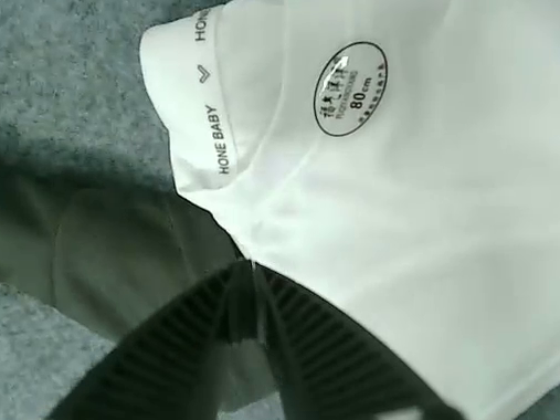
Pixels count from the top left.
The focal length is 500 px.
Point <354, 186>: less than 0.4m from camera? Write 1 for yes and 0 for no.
1
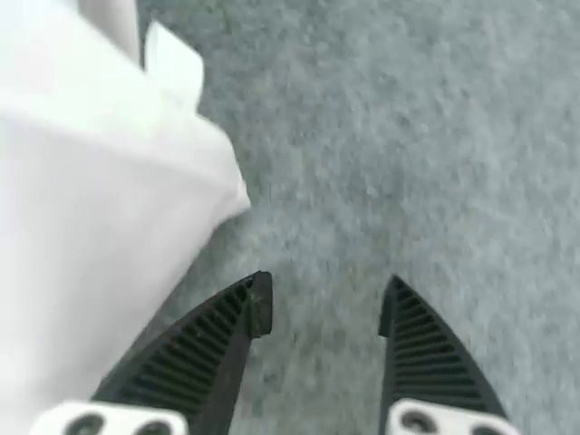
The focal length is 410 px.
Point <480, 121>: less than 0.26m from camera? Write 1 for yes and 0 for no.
1
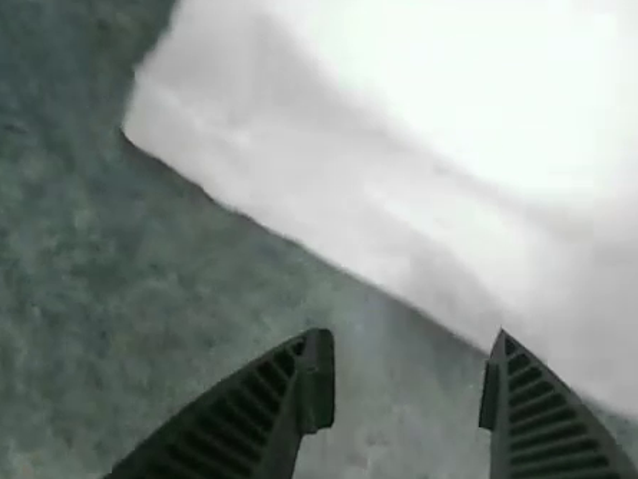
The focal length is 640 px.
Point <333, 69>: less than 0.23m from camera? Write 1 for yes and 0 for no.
1
